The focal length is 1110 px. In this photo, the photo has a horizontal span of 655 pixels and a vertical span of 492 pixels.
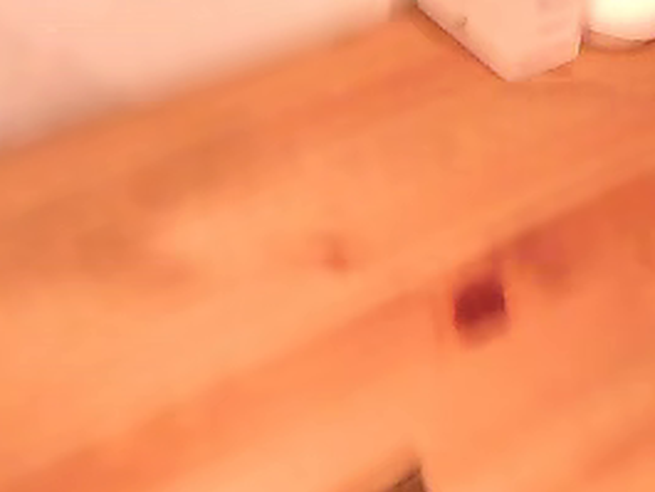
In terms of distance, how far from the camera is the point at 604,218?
512mm

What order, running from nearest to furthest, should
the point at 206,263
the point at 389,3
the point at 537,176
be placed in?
the point at 206,263 < the point at 537,176 < the point at 389,3

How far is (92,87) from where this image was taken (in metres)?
0.577

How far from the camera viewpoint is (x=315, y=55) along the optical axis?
0.559 metres

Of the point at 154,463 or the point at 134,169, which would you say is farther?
the point at 134,169

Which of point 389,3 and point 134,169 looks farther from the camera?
point 389,3

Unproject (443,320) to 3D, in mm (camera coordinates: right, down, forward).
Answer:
(48, 31, 463)

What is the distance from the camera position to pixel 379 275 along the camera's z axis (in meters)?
0.473

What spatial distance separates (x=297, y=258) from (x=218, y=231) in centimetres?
3.6

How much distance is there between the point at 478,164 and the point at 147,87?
0.602 ft

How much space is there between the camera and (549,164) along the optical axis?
1.740ft

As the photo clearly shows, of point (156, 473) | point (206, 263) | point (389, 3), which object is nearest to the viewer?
point (156, 473)

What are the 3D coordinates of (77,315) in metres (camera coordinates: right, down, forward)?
(-0.098, 0.027, 0.440)

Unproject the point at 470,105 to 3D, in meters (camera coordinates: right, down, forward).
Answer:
(0.069, -0.067, 0.550)

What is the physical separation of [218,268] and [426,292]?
0.088 meters

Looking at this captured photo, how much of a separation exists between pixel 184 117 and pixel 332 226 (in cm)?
8.9

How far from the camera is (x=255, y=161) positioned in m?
0.506

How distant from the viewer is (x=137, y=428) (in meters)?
0.410

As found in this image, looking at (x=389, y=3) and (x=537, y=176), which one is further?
(x=389, y=3)

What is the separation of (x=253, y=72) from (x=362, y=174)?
0.079 metres

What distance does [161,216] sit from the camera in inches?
18.86

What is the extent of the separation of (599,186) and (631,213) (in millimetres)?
20

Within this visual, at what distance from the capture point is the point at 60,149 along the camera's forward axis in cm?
49.7
